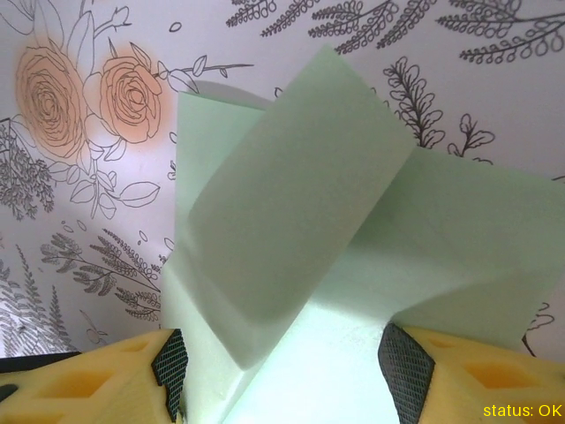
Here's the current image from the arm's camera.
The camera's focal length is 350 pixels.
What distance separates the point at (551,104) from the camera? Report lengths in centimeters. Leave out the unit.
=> 6.2
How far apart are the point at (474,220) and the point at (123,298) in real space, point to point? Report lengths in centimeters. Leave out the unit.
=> 13.0
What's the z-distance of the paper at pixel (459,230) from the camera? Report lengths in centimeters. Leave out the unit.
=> 7.6
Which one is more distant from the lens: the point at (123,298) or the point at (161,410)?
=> point at (123,298)
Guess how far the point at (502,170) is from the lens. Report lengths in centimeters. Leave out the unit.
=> 6.9
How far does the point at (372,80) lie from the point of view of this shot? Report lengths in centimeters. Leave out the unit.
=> 7.4
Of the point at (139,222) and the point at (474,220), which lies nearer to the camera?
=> point at (474,220)
